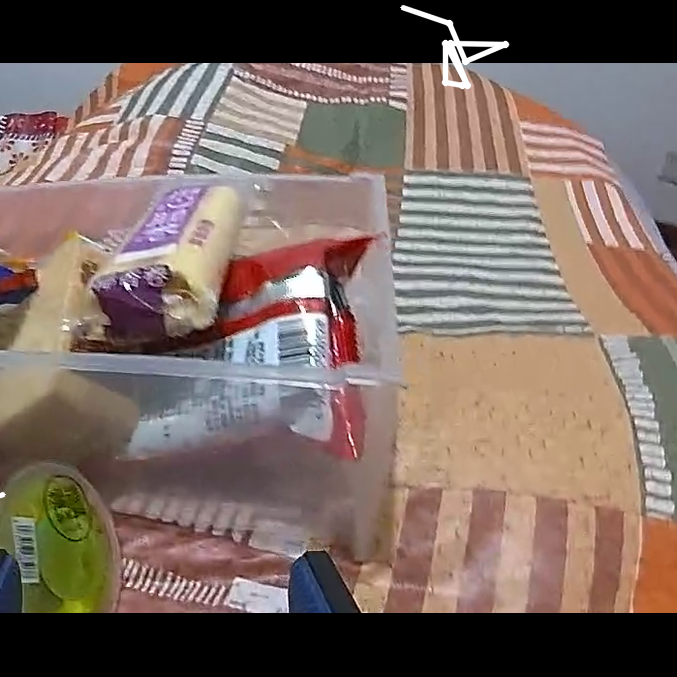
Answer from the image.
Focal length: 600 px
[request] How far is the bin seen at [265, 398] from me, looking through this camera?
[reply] about 159 mm
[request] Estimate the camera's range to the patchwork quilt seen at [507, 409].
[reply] about 247 mm
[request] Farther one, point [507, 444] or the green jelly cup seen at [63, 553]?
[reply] point [507, 444]
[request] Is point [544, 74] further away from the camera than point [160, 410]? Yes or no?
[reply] yes
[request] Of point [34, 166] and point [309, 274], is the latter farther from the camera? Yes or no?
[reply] no
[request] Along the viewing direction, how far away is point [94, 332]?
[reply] about 184 mm
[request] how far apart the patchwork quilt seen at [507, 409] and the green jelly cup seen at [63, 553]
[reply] about 182 mm
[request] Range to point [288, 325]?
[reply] about 191 mm
